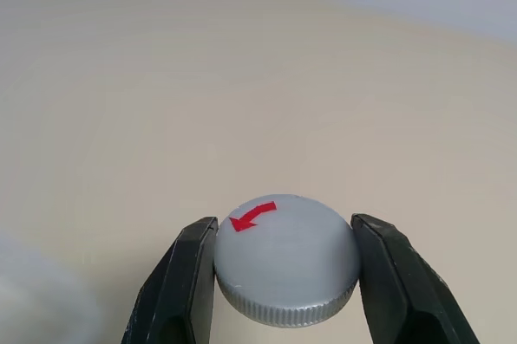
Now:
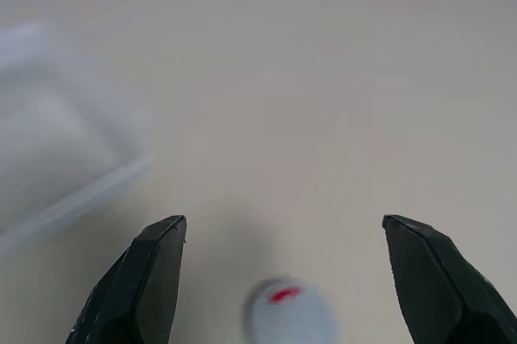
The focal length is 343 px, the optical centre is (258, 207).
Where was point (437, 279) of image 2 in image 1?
on the gripper
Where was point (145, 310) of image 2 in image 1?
on the gripper
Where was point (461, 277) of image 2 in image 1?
on the gripper
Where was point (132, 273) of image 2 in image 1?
on the gripper
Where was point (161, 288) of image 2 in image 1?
on the gripper
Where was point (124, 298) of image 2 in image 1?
on the gripper
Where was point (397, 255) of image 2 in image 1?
on the gripper
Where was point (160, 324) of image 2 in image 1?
on the gripper
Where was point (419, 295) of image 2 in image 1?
on the gripper
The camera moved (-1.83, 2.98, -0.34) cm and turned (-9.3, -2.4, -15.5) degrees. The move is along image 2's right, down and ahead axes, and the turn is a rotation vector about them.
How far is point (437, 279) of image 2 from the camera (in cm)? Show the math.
Same point in image 1: it moves with the camera, so can't triangulate
Estimated depth: about 8.5 cm
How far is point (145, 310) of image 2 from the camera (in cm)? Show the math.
Same point in image 1: it moves with the camera, so can't triangulate
Estimated depth: about 8.4 cm
